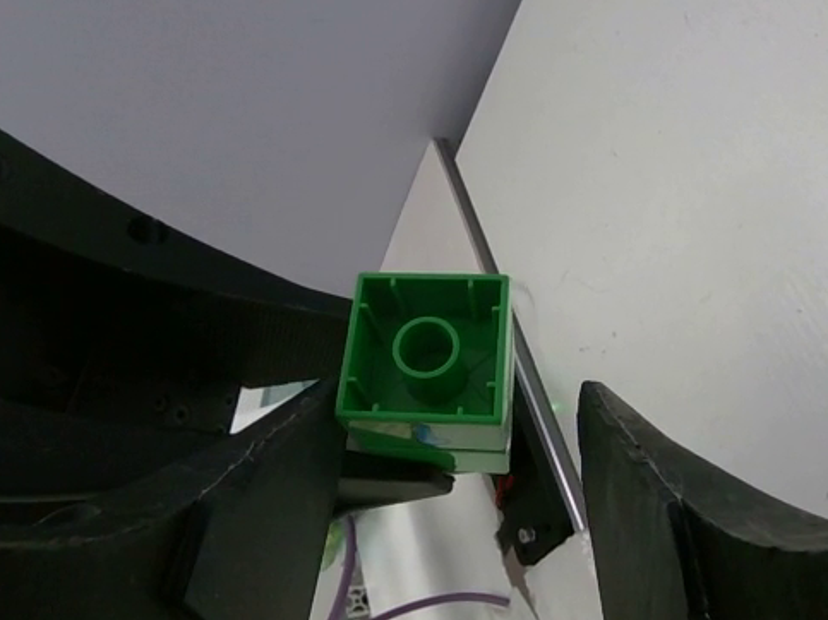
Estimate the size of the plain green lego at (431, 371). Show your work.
True span ≈ 3.3 cm
Edges: (343, 368), (511, 375)
Apparent span = √((511 − 343)² + (375 − 368)²) = 168 px
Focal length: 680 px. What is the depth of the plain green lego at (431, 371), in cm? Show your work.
Distance = focal length × true span / apparent span = 680 × 3.3 / 168 = 13.4 cm
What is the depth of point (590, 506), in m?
0.13
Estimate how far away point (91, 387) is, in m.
0.17
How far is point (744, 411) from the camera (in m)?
0.32
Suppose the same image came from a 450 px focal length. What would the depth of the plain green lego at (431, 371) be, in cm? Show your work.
Distance = focal length × true span / apparent span = 450 × 3.3 / 168 = 8.8 cm
